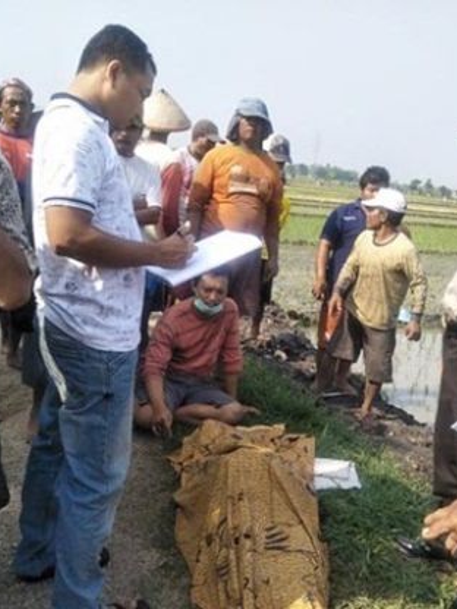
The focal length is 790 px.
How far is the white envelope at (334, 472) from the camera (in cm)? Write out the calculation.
Edges: (313, 474), (358, 474)
Real size ≈ 24.1 cm
Apparent size = 358 - 313 = 45 px
Distance = focal length × real size / apparent size = 790 × 24.1 / 45 = 423.1 cm
